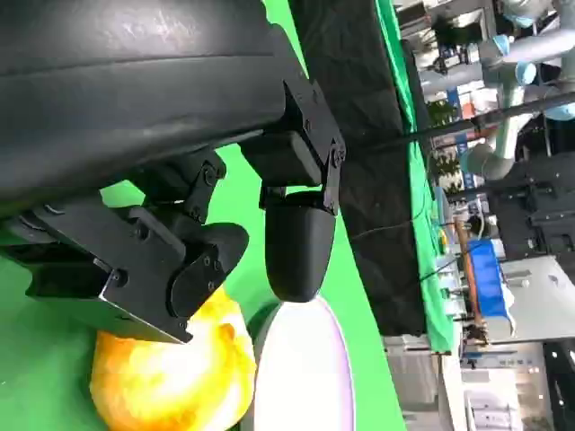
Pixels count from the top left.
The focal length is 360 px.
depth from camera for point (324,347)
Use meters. 0.378
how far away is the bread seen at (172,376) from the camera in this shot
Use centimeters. 14.9
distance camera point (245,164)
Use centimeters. 32.2
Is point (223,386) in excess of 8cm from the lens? yes
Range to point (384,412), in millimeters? 569
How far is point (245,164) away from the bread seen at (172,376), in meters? 0.208
